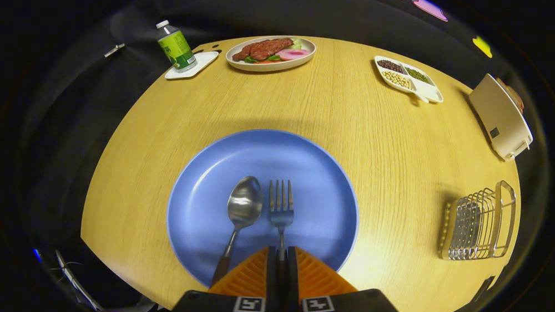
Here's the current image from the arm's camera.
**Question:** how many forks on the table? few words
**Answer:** Just one fork.

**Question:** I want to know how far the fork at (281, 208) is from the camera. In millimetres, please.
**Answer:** Roughly 185 millimeters.

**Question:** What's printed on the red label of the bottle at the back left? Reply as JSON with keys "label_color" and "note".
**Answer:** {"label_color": "green", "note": "The label on that bottle is green, not red, and its print is too small to read."}

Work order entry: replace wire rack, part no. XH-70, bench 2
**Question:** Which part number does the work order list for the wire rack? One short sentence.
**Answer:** The work order lists part number XH-70.

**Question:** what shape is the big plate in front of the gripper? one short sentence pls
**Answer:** The plate is round.

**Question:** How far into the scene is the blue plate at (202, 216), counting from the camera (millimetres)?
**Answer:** Estimated at 195 millimeters.

